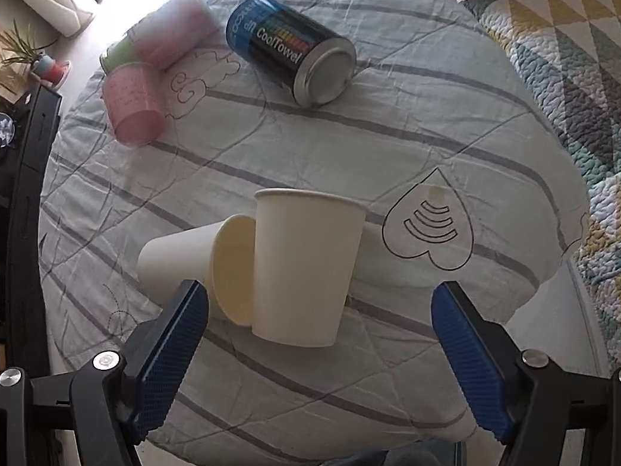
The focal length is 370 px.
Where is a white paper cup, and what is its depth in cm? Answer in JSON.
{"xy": [306, 232], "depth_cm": 20.6}
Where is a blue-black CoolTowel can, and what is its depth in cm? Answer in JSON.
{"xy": [296, 49], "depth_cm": 25.8}
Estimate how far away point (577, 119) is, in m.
0.563
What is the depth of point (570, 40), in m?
0.599
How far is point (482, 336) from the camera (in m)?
0.084
